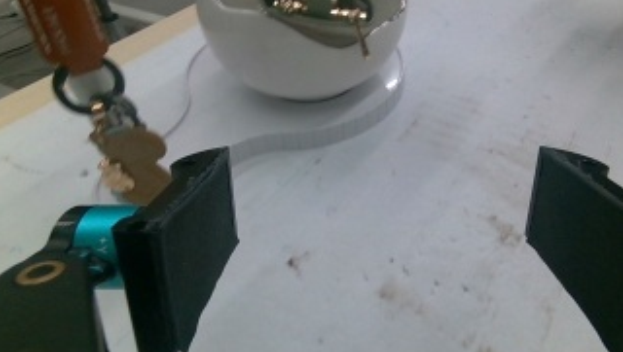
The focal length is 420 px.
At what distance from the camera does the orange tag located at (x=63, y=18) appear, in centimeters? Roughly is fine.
~16 centimeters
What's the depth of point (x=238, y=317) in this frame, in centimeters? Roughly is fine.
~21 centimeters
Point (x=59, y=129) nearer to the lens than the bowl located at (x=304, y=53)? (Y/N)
N
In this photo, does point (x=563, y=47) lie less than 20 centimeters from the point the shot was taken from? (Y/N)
N
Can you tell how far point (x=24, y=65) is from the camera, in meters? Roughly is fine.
~1.58 meters
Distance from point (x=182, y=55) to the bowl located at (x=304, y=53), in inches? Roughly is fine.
~7 inches
